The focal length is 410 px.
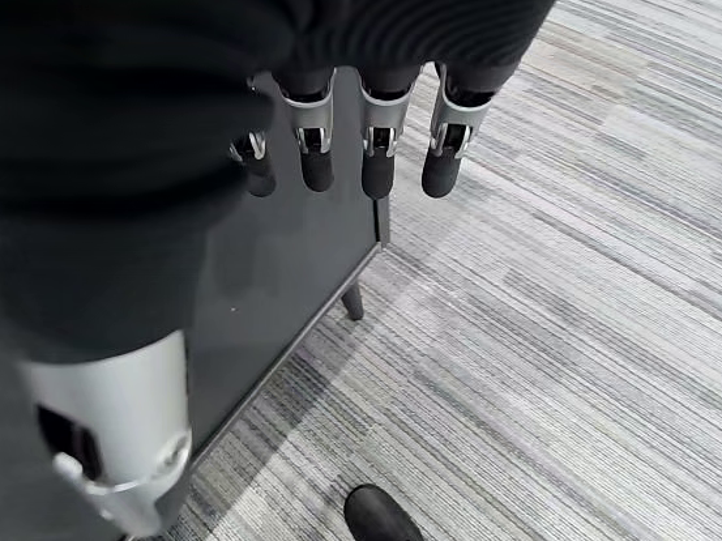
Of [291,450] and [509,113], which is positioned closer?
[291,450]

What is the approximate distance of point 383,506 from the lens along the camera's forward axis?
0.509 metres

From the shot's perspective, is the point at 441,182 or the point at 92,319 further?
the point at 441,182

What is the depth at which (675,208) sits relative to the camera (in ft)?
2.254

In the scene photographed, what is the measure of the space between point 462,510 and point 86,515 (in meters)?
0.425

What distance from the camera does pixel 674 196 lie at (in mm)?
697

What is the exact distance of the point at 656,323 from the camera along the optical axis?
60.6 centimetres

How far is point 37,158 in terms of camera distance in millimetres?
55

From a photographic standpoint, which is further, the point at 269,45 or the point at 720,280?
the point at 720,280

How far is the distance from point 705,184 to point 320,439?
73.8cm

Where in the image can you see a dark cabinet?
(300,277)

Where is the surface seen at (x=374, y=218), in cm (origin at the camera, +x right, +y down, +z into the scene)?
(1.3, -5.0, 40.3)

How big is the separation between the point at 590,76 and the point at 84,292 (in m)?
0.982

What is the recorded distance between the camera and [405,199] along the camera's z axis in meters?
0.744

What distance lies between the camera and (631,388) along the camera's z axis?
1.856ft

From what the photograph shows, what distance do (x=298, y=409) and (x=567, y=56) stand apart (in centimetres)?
84.9

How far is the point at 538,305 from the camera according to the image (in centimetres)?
63.1

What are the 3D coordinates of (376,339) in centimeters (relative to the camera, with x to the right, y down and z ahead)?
(2.4, 10.5, 62.4)
